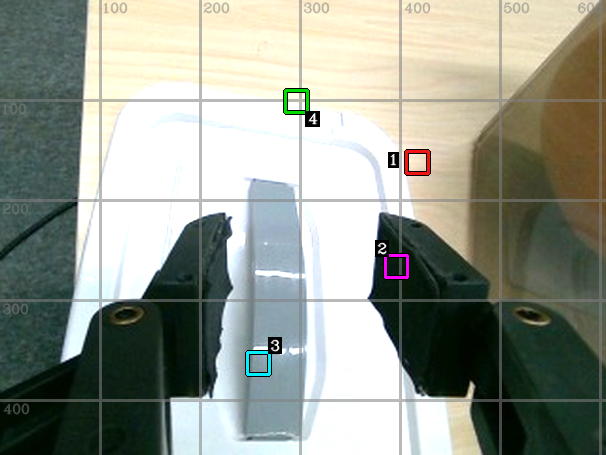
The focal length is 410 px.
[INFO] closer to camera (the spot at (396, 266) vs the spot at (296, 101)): The spot at (396, 266)
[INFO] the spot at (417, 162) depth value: 281 millimeters
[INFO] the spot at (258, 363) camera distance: 172 millimeters
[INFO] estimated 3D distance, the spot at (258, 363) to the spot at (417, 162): 176 millimeters
